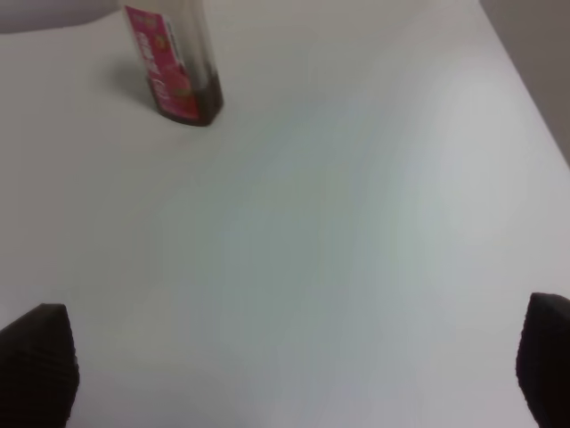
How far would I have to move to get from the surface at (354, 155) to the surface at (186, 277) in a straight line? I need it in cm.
16.8 cm

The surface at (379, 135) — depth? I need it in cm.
45.2 cm

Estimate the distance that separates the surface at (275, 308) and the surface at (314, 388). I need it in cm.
5.7 cm

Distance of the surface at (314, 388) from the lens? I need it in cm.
31.5 cm

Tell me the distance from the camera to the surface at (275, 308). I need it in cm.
34.9 cm

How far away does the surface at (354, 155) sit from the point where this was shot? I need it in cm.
43.8 cm

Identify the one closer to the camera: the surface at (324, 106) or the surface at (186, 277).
the surface at (186, 277)

